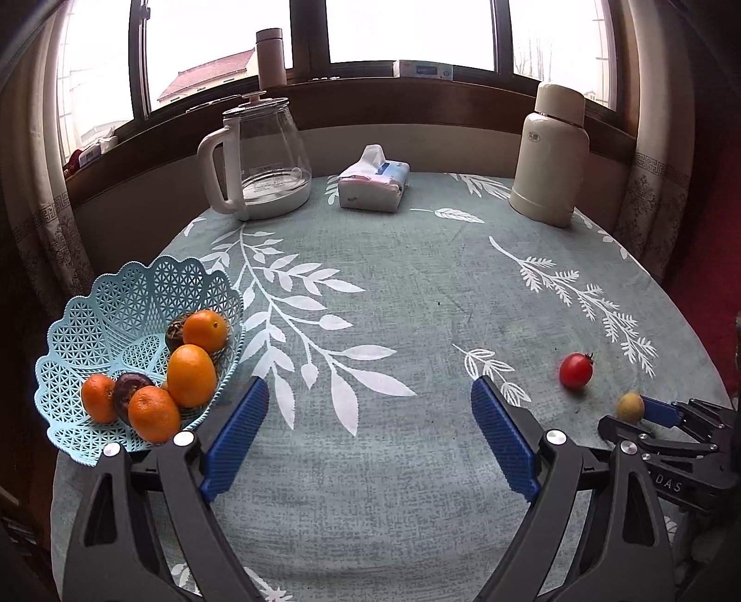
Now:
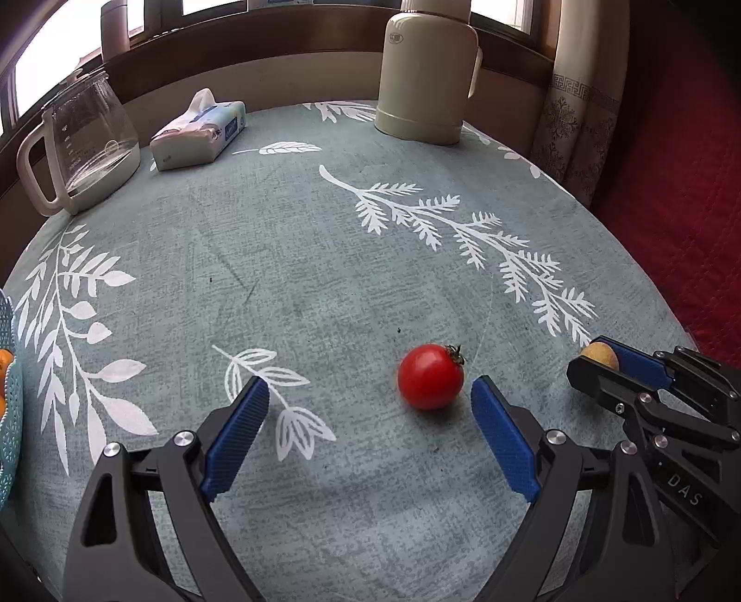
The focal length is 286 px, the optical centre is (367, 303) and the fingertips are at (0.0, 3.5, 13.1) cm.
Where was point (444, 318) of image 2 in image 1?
[577, 345]
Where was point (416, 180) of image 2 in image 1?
[551, 257]
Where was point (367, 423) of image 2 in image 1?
[545, 393]
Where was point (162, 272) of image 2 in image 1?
[393, 291]
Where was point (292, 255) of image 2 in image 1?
[490, 297]
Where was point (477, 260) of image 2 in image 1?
[591, 315]
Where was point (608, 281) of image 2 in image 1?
[666, 335]
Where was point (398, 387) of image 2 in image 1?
[559, 377]
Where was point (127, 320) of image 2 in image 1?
[368, 318]
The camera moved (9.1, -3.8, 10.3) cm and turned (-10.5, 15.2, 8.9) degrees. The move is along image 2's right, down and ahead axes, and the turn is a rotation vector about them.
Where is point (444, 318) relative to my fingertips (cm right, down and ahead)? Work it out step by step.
In image 1: (577, 345)
Lens distortion: too large to triangulate
Depth by eye ~ 15.4 cm
Right of the camera = (x - centre x) * depth / focal length = (444 - 367) * 15.4 / 286 = 4.1 cm
Down from the camera = (y - centre y) * depth / focal length = (318 - 303) * 15.4 / 286 = 0.8 cm
From the fingertips = (right, down, depth) - fingertips = (4.1, 0.8, 15.4) - (0.0, 3.5, 13.1) = (4.1, -2.7, 2.3) cm
Between the fingers? no
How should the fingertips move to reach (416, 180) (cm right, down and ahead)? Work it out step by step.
In image 1: (551, 257)
Lens distortion: too large to triangulate
Depth by eye ~ 24.4 cm
Right of the camera ~ 4.5 cm
Down from the camera ~ -11.3 cm
From the fingertips = (right, down, depth) - fingertips = (4.5, -11.3, 24.4) - (0.0, 3.5, 13.1) = (4.5, -14.8, 11.3) cm
Between the fingers? no
